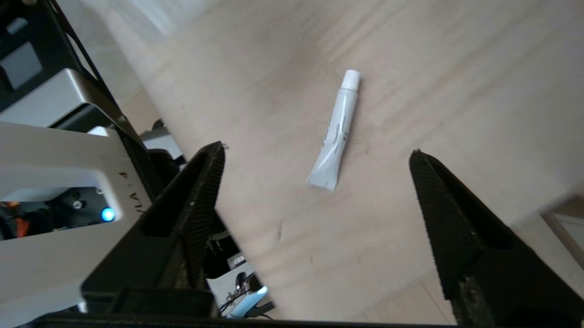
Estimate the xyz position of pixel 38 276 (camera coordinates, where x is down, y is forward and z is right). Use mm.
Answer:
(80, 206, -181)

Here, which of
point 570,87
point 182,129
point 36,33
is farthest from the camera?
point 36,33

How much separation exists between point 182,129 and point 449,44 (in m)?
0.190

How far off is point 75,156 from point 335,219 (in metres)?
0.278

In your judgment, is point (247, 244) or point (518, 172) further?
point (247, 244)

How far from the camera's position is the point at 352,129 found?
189mm

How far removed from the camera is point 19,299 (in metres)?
0.190

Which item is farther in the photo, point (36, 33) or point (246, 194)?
point (36, 33)

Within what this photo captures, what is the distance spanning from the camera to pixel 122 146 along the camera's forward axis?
0.380 metres

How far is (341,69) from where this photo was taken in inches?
7.60

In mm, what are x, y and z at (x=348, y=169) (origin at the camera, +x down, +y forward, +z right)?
(4, 189, 36)

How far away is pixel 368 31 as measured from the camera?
191 millimetres

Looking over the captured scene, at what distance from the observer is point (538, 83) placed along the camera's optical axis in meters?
0.167

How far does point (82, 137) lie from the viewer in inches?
12.72

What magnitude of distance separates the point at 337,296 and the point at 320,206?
0.058 meters

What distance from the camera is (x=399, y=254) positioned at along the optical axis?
0.179 metres

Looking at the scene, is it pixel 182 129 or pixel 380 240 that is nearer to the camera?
pixel 380 240

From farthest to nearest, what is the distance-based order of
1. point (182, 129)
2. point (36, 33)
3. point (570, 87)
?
point (36, 33)
point (182, 129)
point (570, 87)

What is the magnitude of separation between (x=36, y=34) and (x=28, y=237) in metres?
0.329

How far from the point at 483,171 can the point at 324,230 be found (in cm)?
10.1

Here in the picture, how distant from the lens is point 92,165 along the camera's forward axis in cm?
31.5

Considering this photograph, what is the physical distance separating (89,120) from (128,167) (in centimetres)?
8.4

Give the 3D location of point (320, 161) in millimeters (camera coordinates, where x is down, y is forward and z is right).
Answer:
(-2, 188, 18)
